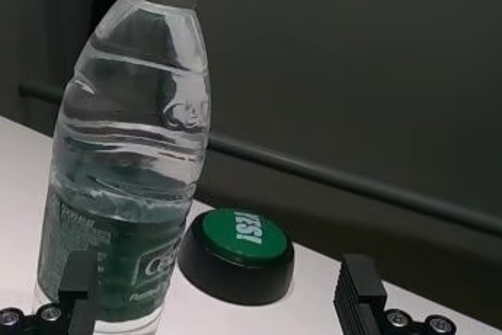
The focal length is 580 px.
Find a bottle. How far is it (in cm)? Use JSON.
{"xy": [127, 178], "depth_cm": 22.8}
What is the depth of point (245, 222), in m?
0.424
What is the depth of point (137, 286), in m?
0.257
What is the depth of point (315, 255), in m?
0.486
